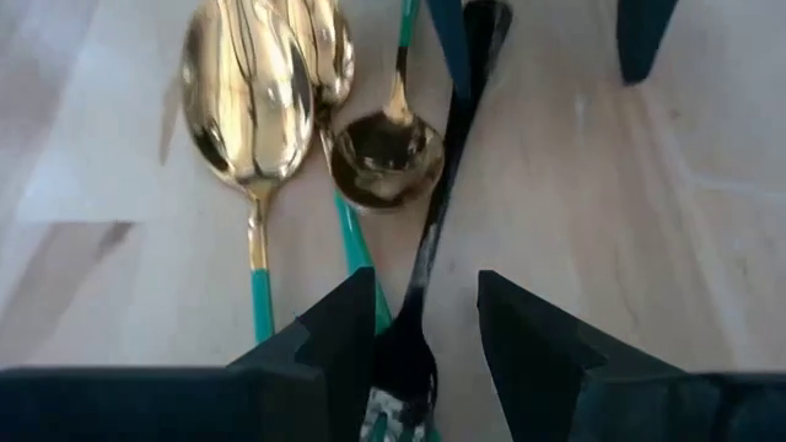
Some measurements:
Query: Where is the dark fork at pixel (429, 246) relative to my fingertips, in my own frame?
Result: 0.1 centimetres to the right, 0.4 centimetres up, 1.8 centimetres forward
